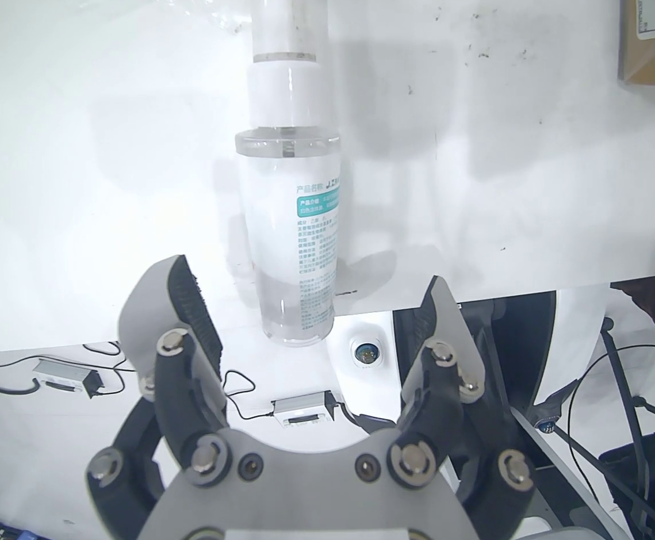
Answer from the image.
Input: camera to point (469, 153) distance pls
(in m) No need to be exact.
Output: 0.12 meters or so.
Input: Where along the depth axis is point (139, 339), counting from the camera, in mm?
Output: It's 79 millimeters away.
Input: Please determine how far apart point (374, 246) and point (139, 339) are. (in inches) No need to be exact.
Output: About 4 inches apart.
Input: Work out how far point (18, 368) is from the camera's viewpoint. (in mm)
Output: Estimated at 1064 millimeters.
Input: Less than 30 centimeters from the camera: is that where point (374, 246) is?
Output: Yes.
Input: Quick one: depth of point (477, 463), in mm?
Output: Its depth is about 66 millimeters.
